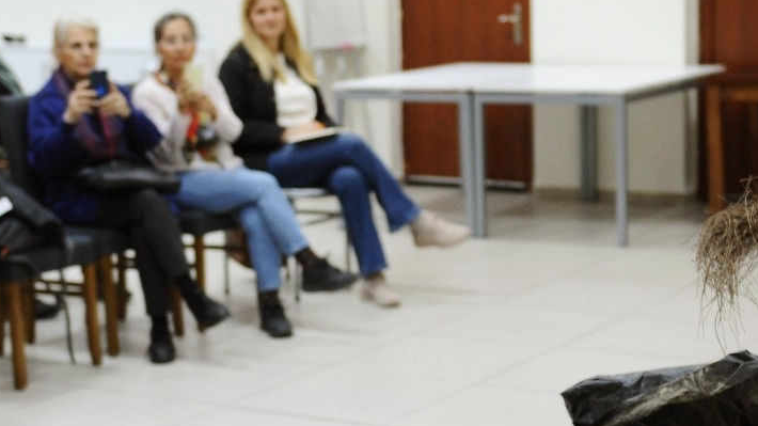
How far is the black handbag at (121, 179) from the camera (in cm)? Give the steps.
Opposite edges: (74, 178), (179, 176)
Physical size ~ 35.0 cm
Size in the image = sqrt((179 - 74)**2 + (178 - 176)**2) = 105 px
Focal length ~ 1590 px
Depth = focal length * physical size / size in the image = 1590 * 35.0 / 105 = 530.0 cm
